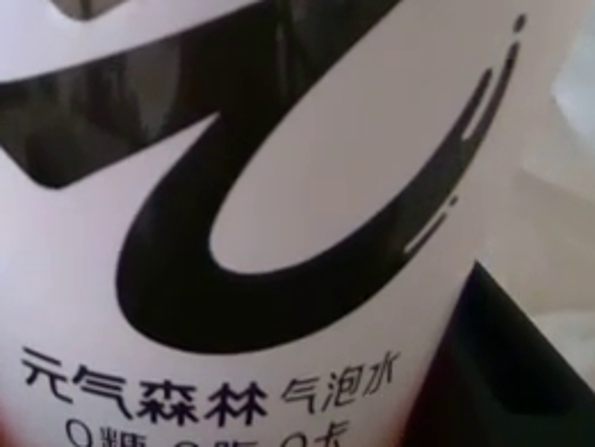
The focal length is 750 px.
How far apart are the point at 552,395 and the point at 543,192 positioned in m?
0.138

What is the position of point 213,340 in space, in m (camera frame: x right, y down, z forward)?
(-0.008, 0.011, 0.068)

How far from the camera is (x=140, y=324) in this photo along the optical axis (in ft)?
0.219

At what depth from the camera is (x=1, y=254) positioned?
0.065 m

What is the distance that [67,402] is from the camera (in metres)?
0.074

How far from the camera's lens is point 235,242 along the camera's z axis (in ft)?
0.205

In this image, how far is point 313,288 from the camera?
0.068 metres

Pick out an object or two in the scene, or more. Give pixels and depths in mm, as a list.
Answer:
- bottle [222, 156]: 58 mm

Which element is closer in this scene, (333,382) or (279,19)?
(279,19)

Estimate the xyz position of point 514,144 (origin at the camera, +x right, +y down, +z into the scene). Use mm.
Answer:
(19, -7, 72)

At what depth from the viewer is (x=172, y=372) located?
7.0cm

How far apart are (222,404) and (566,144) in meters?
0.154

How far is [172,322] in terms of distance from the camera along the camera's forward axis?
0.219 feet

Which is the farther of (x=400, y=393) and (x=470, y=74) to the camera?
(x=400, y=393)

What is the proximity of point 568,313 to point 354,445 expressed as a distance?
151 millimetres

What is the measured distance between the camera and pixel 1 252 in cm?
6.5

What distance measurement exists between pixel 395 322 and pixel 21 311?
0.119ft
